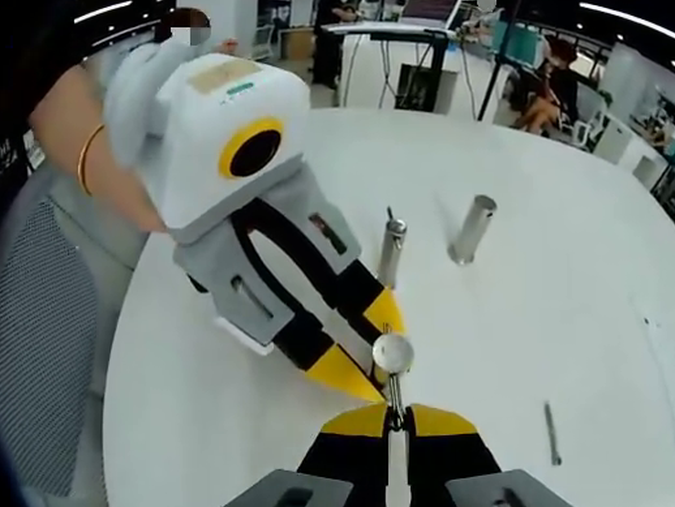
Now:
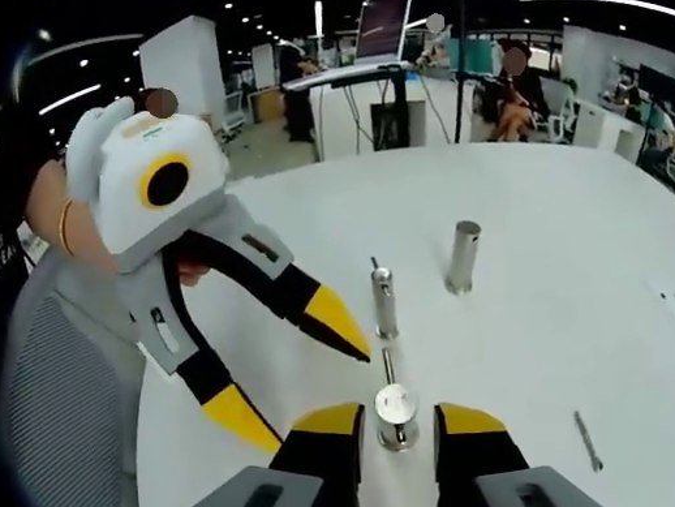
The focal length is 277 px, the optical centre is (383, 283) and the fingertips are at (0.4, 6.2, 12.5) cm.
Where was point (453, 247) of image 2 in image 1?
[466, 217]
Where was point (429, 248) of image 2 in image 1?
[437, 210]
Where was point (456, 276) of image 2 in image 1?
[461, 246]
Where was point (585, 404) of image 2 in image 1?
[556, 399]
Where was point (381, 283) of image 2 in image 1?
[394, 234]
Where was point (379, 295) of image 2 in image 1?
[390, 246]
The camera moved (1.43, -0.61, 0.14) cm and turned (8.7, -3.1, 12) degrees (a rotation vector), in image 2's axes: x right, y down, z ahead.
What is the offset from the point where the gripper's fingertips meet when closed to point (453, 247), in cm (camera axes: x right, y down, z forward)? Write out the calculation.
Same point in image 1: (466, 217)
Lens distortion: too large to triangulate
Depth by eye ≈ 21.7 cm
Right of the camera = (x − centre x) × depth / focal length = (453 − 383) × 21.7 / 277 = 5.5 cm
Down from the camera = (y − centre y) × depth / focal length = (247 − 283) × 21.7 / 277 = -2.8 cm
From the fingertips = (right, down, depth) − fingertips = (5.5, -2.8, 21.7) − (0.4, 6.2, 12.5) = (5.1, -9.0, 9.2) cm
Is that point where the fingertips would close? no
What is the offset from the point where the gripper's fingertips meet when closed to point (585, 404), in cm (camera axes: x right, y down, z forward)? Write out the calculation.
Same point in image 1: (556, 399)
Lens distortion: too large to triangulate
Depth by eye ≈ 15.2 cm
Right of the camera ≈ 15.2 cm
Down from the camera ≈ 9.1 cm
From the fingertips = (right, down, depth) − fingertips = (15.2, 9.1, 15.2) − (0.4, 6.2, 12.5) = (14.8, 2.9, 2.7) cm
Is that point where the fingertips would close? no
